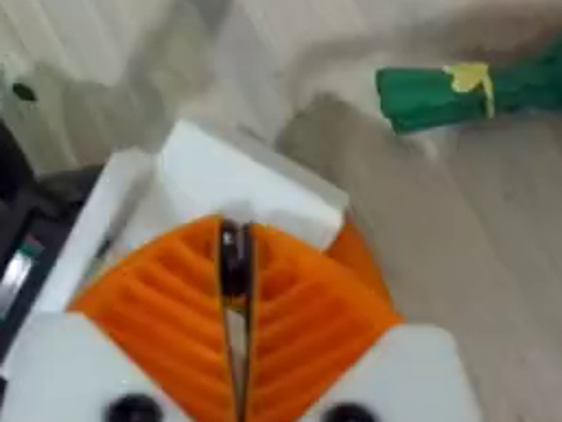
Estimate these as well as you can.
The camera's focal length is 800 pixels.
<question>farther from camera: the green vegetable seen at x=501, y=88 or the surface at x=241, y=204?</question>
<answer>The green vegetable seen at x=501, y=88.</answer>
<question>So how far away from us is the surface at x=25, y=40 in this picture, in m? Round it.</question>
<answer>0.41 meters.</answer>
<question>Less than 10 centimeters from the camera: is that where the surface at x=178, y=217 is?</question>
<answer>Nope.</answer>
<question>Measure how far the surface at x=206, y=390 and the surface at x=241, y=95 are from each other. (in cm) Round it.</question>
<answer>28 centimeters.</answer>
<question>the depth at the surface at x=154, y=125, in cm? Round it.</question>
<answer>40 centimeters.</answer>
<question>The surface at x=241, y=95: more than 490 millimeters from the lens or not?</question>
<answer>Nope.</answer>
